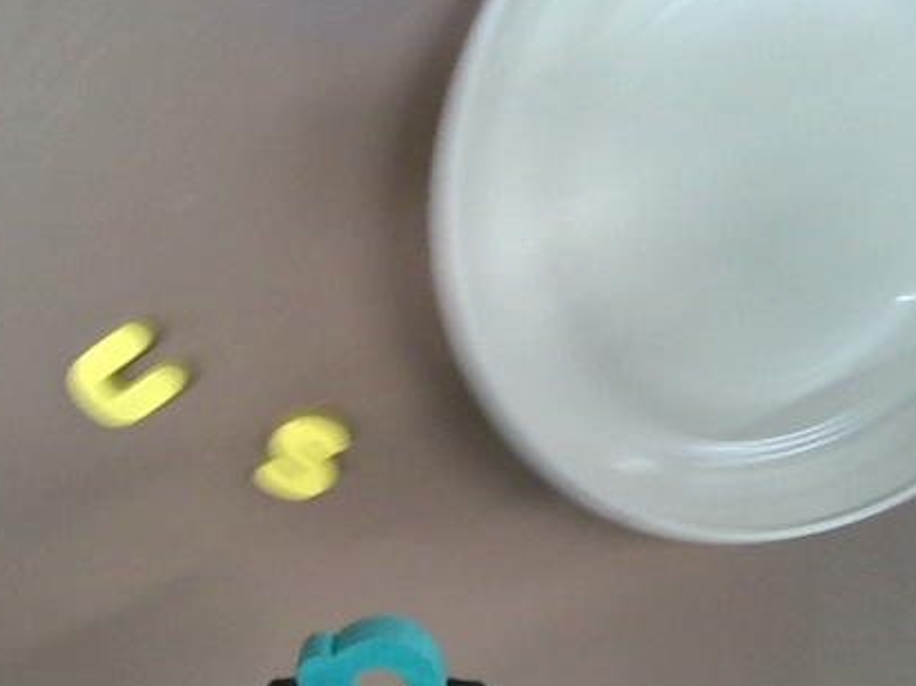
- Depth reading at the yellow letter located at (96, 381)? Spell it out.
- twenty-three centimetres
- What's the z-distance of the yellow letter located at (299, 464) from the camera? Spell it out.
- twenty-five centimetres
